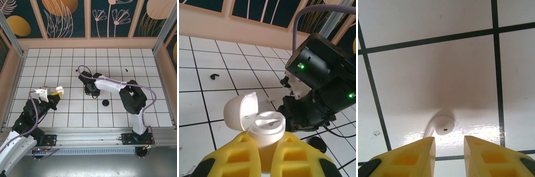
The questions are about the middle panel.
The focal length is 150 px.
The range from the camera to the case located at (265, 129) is 0.081 m.
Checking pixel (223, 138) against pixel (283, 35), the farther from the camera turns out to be pixel (283, 35).
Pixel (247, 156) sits 0.068 m from the camera.
